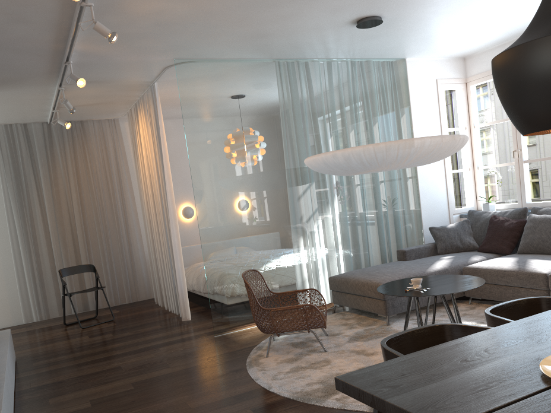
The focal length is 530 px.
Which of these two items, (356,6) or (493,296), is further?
(493,296)

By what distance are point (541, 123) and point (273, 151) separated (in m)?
4.32

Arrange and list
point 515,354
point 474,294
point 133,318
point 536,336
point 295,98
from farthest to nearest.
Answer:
point 133,318 > point 295,98 > point 474,294 > point 536,336 > point 515,354

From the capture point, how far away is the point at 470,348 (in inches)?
75.2

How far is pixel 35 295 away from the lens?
7.23m

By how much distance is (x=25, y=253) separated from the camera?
23.9 ft

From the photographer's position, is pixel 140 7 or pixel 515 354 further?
pixel 140 7

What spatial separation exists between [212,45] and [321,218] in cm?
215

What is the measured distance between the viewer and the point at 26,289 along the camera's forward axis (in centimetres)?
725

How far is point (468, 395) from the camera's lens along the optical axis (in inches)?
58.9

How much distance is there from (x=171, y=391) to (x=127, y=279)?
13.9 feet

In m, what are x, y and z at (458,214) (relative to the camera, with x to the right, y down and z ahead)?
(2.36, 0.11, 6.81)

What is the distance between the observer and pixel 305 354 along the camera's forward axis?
4280mm

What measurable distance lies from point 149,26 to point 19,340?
14.0 feet

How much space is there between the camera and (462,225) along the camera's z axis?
6.14 m

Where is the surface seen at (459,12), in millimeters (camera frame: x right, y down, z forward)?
(1694, -1771, 4997)

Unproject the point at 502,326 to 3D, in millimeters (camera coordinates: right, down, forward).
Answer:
(940, 496, 2133)

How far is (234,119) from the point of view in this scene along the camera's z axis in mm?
5503

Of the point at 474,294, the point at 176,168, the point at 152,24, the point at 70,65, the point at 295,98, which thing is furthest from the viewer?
the point at 176,168

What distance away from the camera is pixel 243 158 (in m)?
5.52

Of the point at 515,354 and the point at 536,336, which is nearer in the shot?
the point at 515,354

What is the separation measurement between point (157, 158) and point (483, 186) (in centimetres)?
3951

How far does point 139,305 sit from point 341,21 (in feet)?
16.5
